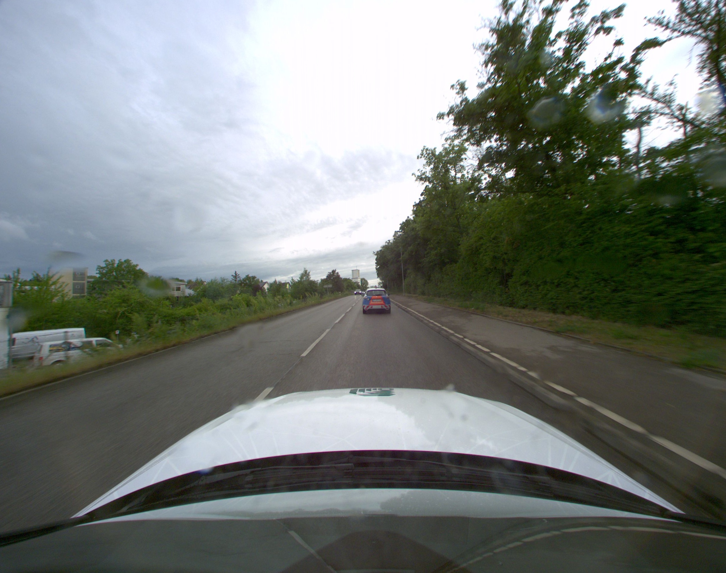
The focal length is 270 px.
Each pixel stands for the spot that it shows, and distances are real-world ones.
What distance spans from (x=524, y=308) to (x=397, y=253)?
38.9 metres

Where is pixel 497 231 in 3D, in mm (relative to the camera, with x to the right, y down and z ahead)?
(6997, -2862, 14672)

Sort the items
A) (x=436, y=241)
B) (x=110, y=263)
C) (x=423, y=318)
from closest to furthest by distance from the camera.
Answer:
(x=423, y=318)
(x=436, y=241)
(x=110, y=263)

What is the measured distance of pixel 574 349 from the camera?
529 centimetres

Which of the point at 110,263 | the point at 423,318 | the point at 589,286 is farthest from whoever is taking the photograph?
the point at 110,263

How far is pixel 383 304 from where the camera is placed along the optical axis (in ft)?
51.1

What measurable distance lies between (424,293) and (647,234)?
25.5m

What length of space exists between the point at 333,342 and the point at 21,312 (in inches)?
760

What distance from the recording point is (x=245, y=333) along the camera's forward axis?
9.97m

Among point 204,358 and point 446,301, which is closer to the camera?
point 204,358

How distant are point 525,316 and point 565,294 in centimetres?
142

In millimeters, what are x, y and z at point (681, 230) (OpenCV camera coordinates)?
(7578, -1294, 6565)

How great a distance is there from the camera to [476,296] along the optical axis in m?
16.6

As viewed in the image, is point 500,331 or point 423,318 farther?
point 423,318

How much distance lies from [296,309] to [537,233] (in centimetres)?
1550

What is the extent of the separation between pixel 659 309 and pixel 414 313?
357 inches

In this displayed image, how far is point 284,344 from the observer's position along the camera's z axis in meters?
7.58

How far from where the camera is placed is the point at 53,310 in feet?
94.1

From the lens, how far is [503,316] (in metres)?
10.0

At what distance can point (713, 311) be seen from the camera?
5195 millimetres

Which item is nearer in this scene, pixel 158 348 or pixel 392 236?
pixel 158 348

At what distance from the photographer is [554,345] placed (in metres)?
5.71

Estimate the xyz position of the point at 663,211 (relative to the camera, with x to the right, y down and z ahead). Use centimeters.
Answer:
(746, -184, 685)
